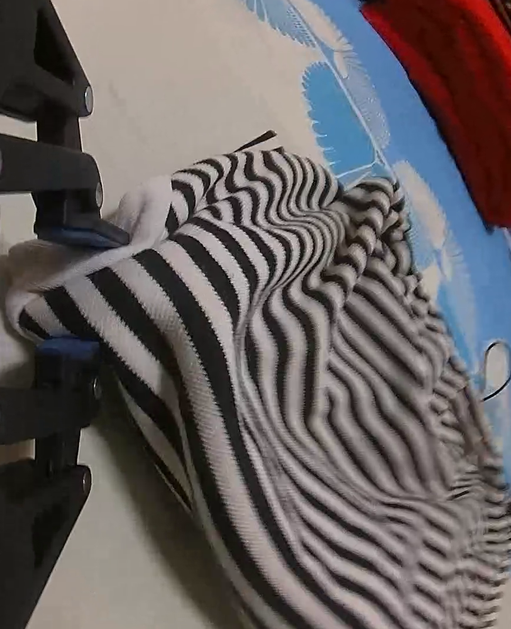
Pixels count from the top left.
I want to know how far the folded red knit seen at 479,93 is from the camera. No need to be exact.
approximately 695 mm
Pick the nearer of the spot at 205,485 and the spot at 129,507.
the spot at 205,485
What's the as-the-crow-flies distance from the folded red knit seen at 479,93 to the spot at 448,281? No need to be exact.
approximately 450 mm
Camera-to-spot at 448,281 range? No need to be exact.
approximately 546 mm
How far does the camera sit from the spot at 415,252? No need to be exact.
approximately 476 mm
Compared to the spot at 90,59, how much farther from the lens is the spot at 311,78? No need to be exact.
approximately 206 mm
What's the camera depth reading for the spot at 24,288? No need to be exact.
approximately 132 mm
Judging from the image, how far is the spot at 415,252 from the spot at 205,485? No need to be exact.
approximately 415 mm
